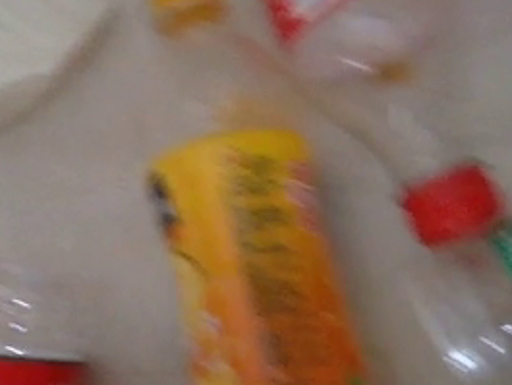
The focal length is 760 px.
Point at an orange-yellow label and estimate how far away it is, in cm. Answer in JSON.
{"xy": [263, 324], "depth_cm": 24.0}
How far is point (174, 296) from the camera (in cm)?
32.0
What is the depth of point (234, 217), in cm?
25.5
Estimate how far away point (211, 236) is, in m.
0.255
